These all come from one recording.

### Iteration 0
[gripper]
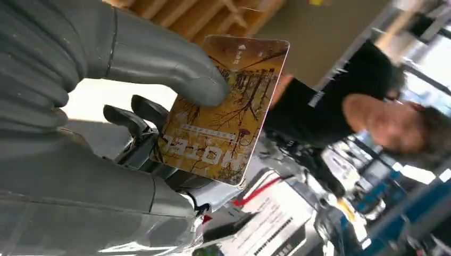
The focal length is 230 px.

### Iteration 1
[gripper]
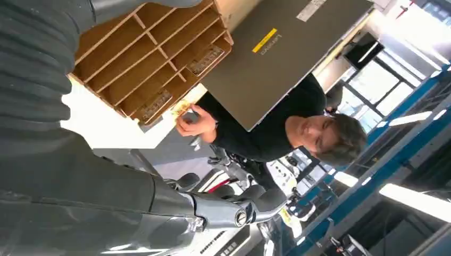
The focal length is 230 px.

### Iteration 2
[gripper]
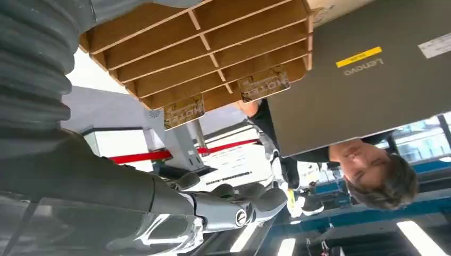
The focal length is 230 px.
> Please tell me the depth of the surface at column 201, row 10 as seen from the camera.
Approx. 214 mm.
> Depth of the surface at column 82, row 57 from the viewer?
Approx. 369 mm.
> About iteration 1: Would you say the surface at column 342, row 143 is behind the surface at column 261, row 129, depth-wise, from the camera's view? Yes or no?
No.
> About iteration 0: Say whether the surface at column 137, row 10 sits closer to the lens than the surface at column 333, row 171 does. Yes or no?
Yes.
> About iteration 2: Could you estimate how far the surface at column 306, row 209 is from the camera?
Approx. 2431 mm.
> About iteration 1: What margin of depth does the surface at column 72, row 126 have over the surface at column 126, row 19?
Approx. 191 mm.
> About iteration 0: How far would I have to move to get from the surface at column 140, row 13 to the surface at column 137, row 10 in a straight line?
Approx. 7 mm.
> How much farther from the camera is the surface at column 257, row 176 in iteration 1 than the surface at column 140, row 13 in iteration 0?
2088 mm.
